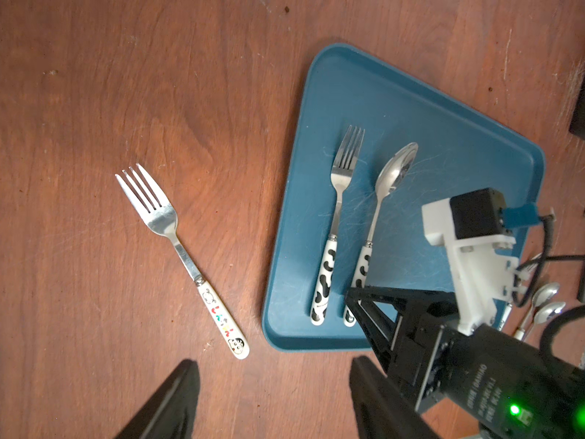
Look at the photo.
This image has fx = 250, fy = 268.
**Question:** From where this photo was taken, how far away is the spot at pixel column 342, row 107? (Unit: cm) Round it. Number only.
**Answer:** 23

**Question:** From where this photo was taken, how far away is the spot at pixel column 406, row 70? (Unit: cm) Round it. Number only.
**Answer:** 26

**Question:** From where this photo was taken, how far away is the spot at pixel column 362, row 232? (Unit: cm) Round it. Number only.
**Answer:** 26

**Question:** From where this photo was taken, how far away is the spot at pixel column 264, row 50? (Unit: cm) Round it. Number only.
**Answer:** 20

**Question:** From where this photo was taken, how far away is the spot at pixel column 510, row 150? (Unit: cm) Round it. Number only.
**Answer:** 34

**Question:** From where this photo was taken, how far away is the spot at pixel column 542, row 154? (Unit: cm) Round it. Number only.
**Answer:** 35

